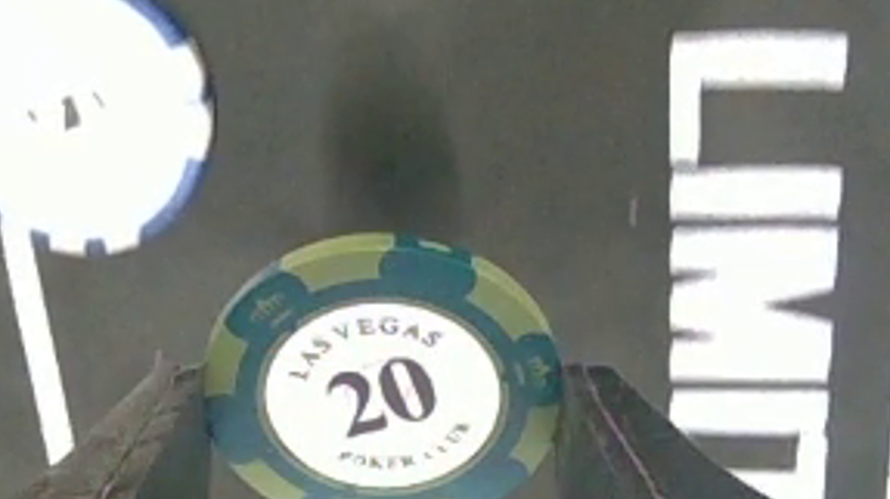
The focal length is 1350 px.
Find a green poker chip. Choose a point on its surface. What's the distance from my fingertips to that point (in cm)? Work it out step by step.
Where the fingertips would meet: pixel (388, 391), depth ~ 14.9 cm
Green poker chip: pixel (379, 367), depth ~ 14.1 cm
Ahead = object depth - fingertip depth = 14.1 - 14.9 = -0.8 cm
Right of the fingertips ~ -0.1 cm
Down from the fingertips ~ -0.3 cm
Straight-line distance = sqrt(ahead**2 + right**2 + down**2) = sqrt((-0.8)**2 + (-0.1)**2 + (-0.3)**2) = 0.9 cm
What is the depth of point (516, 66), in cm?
17.4
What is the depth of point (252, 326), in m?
0.141
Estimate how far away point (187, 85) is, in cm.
18.1
